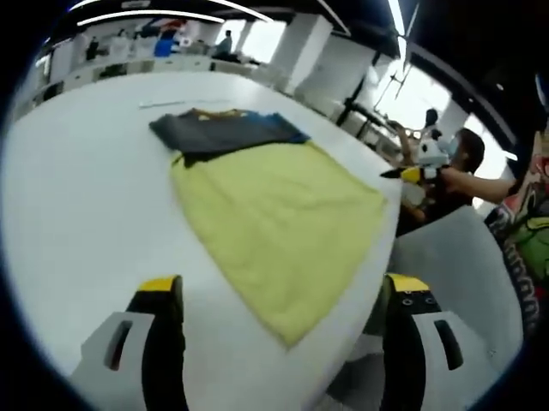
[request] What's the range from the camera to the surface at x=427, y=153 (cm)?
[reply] 32.3
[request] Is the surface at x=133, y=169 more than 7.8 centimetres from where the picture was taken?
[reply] Yes.
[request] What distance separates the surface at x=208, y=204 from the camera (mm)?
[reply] 187
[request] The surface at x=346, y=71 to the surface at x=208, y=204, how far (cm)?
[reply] 499.1
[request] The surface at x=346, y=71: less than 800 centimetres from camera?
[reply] Yes.
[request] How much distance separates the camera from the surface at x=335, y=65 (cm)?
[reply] 360.3
